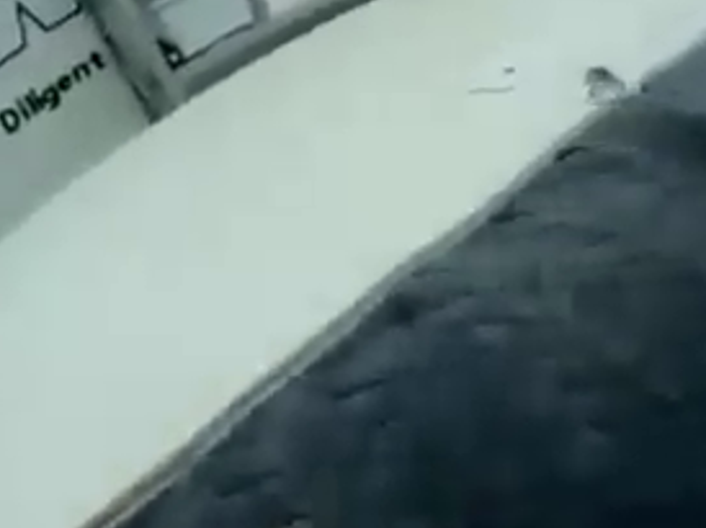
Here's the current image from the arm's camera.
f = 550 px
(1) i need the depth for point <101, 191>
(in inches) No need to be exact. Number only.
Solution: 24
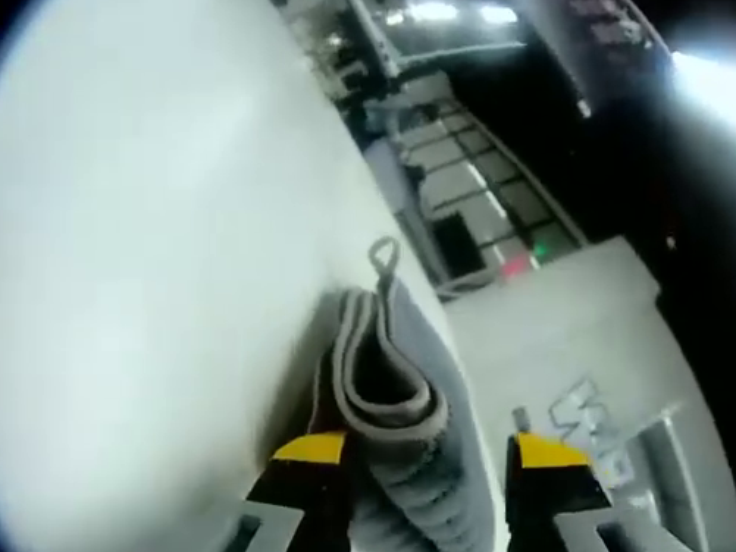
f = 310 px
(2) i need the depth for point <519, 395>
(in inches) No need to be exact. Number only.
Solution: 84
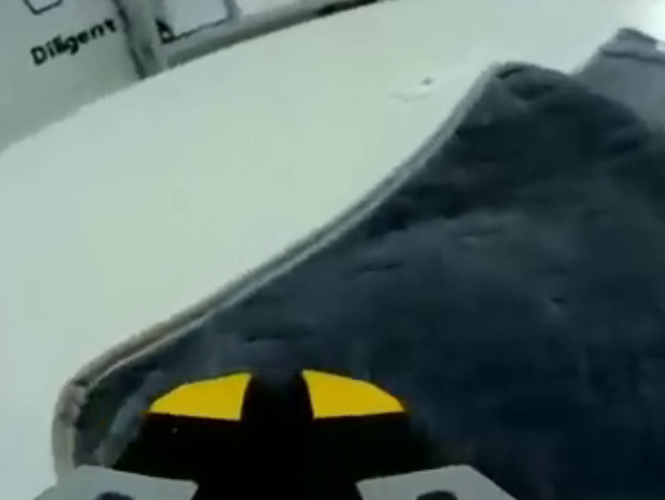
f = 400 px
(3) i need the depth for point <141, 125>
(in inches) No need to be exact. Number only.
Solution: 18
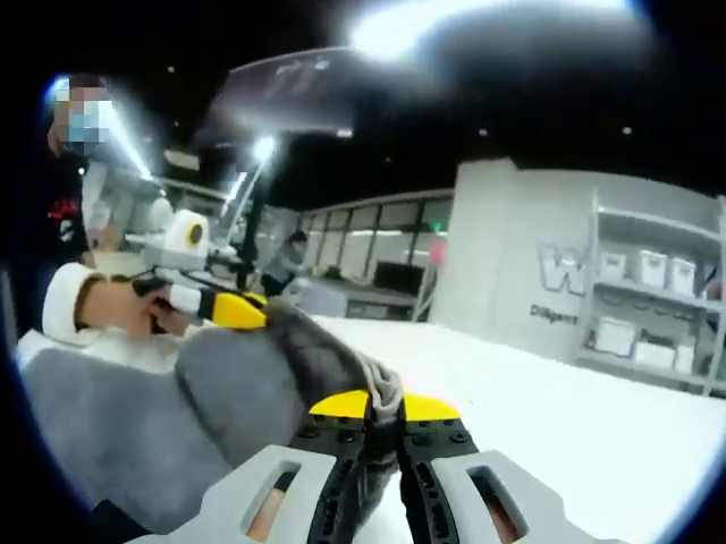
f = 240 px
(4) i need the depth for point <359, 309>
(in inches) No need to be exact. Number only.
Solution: 89
